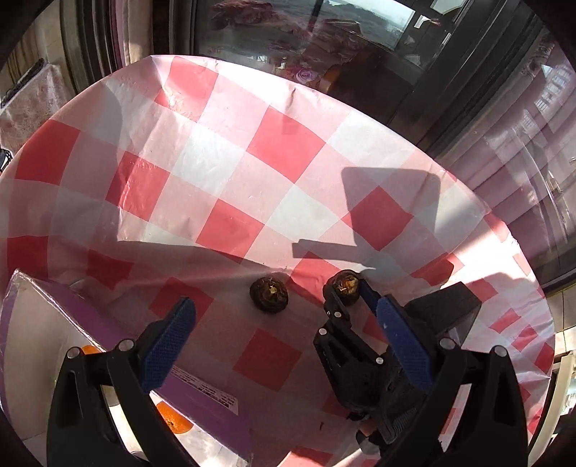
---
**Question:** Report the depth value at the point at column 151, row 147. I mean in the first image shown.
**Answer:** Approx. 6.7 inches.

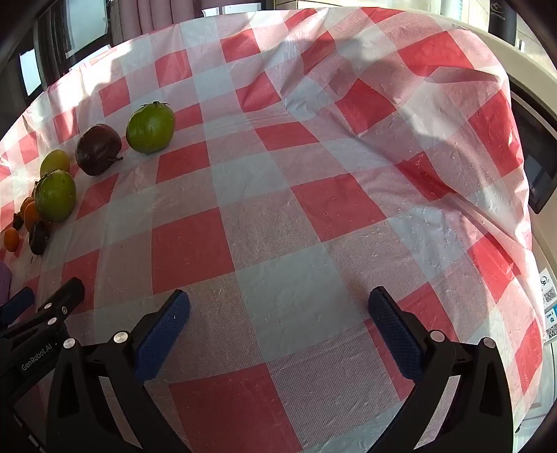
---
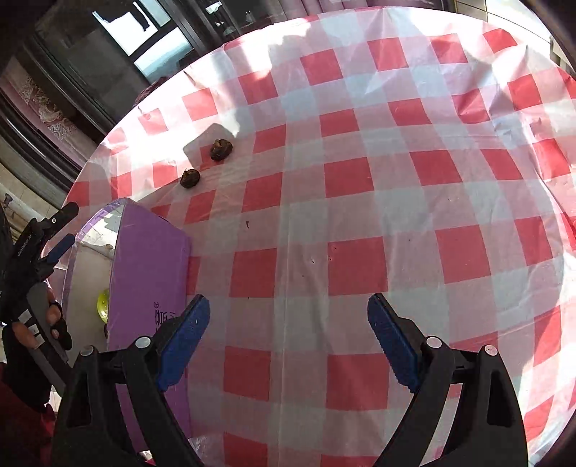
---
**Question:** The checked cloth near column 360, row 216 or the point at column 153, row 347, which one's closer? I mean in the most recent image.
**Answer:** The point at column 153, row 347.

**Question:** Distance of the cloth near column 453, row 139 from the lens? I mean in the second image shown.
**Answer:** Approx. 4.9 inches.

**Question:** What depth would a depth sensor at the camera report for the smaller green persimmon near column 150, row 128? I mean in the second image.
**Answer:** Approx. 7.0 inches.

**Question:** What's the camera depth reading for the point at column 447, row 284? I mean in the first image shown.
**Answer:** Approx. 8.8 inches.

